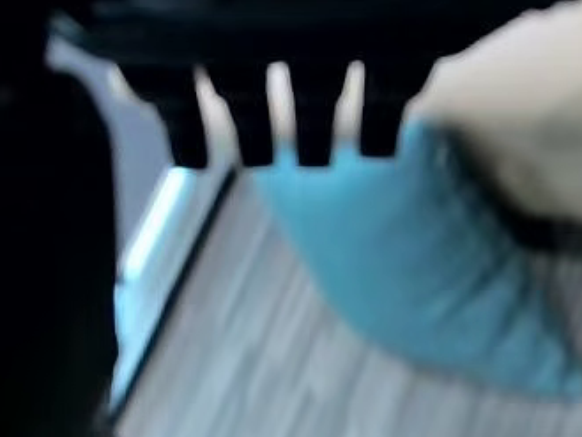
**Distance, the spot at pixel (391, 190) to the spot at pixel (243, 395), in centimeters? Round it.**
Straight line: 74 centimeters.

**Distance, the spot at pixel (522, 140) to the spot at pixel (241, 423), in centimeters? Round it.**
Straight line: 87 centimeters.

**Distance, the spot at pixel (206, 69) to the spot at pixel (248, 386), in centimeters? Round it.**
Straight line: 109 centimeters.

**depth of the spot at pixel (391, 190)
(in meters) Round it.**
I'd estimate 0.52 meters.

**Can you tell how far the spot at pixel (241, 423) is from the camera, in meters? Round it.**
It's about 1.11 meters away.

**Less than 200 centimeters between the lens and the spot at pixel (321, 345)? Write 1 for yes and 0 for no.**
1

